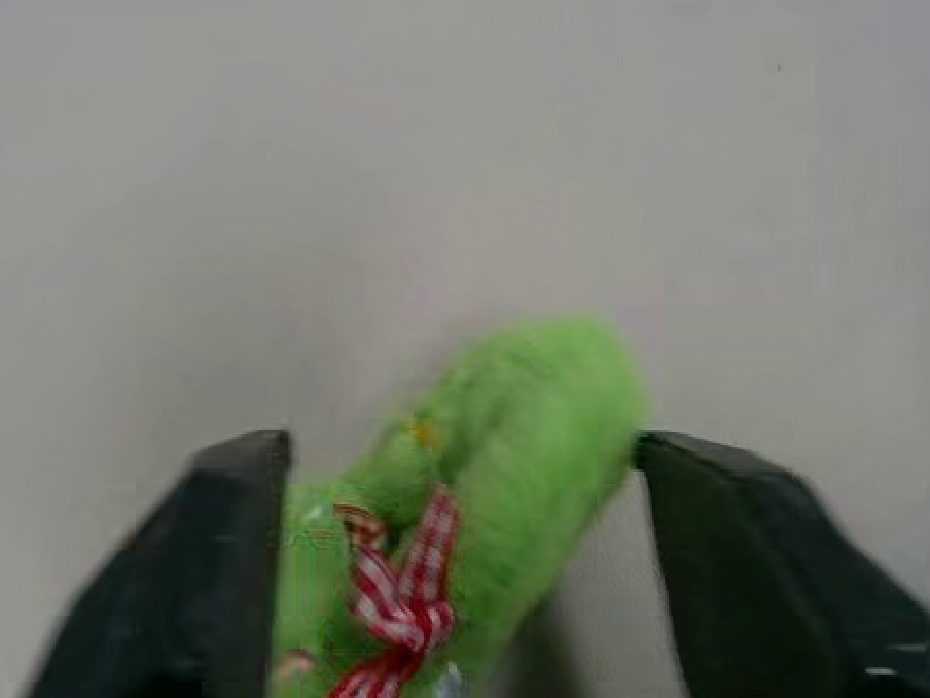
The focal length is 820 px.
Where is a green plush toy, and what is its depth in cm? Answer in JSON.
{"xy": [478, 489], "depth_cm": 10.3}
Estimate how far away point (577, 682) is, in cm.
11.4
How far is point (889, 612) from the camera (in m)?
0.065
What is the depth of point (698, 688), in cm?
8.6
